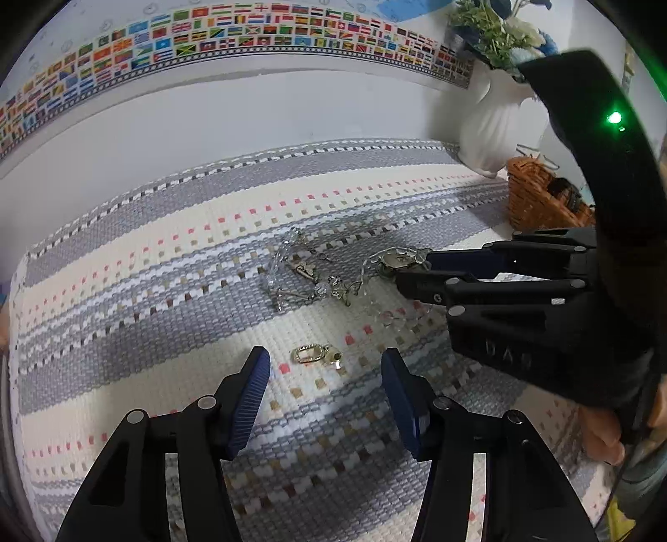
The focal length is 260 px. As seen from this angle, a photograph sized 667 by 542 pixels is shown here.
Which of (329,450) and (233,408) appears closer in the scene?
(233,408)

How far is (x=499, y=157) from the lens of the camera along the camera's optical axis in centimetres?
28.3

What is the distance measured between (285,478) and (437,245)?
0.19m

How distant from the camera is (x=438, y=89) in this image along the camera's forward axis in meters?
0.28

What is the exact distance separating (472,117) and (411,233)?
26.2 centimetres

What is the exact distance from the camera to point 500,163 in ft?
0.96

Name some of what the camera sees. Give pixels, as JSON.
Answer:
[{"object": "clear chain", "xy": [375, 258]}]

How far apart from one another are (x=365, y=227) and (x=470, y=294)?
118 mm

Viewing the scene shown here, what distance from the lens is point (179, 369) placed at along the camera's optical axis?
0.12 m

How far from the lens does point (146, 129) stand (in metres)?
0.16

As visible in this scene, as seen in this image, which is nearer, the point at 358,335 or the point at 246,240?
the point at 358,335

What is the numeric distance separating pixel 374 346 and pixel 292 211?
124 mm

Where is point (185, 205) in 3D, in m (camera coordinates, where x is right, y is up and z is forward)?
(-0.121, 0.067, 0.186)

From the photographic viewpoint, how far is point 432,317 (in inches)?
5.99

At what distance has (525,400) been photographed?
117 mm

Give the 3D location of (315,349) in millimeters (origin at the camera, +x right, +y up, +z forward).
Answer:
(-7, -34, 133)

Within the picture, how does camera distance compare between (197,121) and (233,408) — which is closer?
(233,408)

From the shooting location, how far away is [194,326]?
13.2 cm
